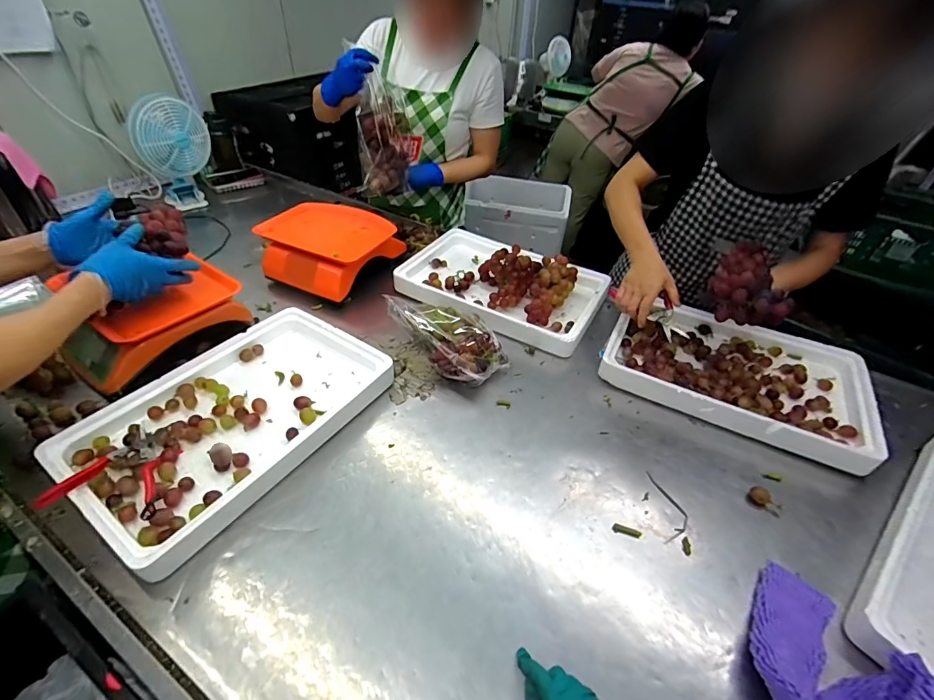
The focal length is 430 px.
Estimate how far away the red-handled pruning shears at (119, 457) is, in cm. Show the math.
Edge pixels: (34, 509), (178, 440)
Physical span across the line of sight ≈ 22.8 cm
Apparent span = √((178 − 34)² + (509 − 440)²) = 160 px
Depth = focal length × physical span ÷ apparent span = 430 × 22.8 ÷ 160 = 61.3 cm
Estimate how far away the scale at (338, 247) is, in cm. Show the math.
Edge pixels: (252, 230), (406, 250)
Physical span across the line of sight ≈ 39.8 cm
Apparent span = √((406 − 252)² + (250 − 230)²) = 155 px
Depth = focal length × physical span ÷ apparent span = 430 × 39.8 ÷ 155 = 110.4 cm
